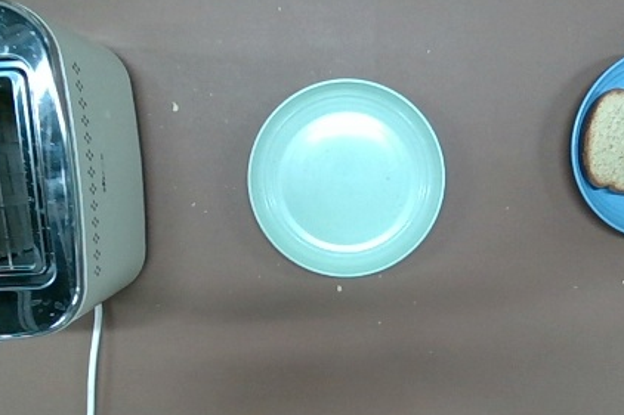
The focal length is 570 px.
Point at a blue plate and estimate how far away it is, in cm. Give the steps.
Position in the image: (346, 161)
Edge pixels: (346, 80), (346, 276)
Apparent span = 276 - 80 = 196 px
Actual span ≈ 19.8 cm
Depth = focal length * actual span / apparent span = 570 * 19.8 / 196 = 57.6 cm
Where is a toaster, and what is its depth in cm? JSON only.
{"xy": [37, 101], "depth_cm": 40.2}
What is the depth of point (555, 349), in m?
0.636
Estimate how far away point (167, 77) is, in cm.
57.7
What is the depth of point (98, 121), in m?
0.466
